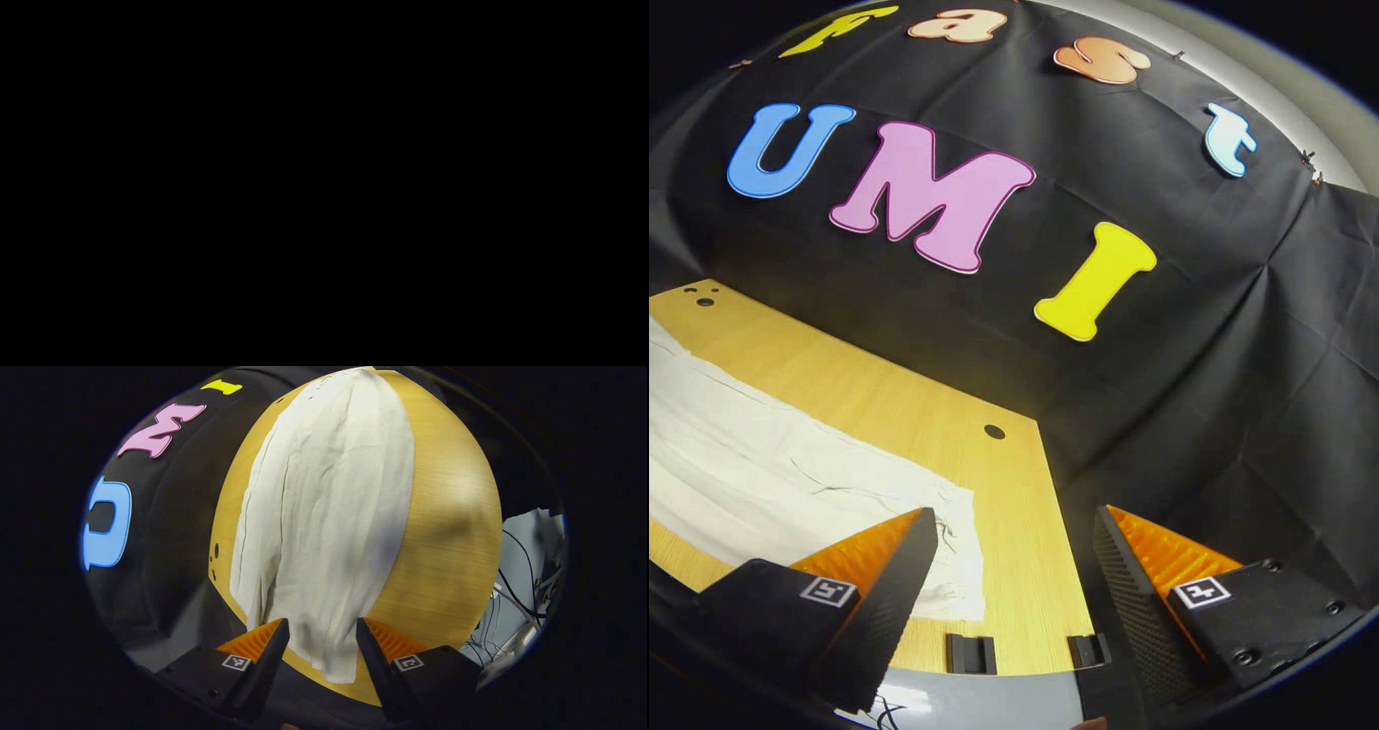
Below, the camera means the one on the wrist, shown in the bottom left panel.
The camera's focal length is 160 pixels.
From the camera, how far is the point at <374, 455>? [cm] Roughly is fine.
roughly 14 cm
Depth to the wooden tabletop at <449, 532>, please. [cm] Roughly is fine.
roughly 10 cm
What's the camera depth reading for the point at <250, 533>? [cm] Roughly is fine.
roughly 28 cm
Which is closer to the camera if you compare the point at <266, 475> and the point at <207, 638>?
the point at <266, 475>
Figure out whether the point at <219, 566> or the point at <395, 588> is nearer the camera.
the point at <395, 588>
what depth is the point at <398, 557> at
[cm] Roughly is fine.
roughly 13 cm
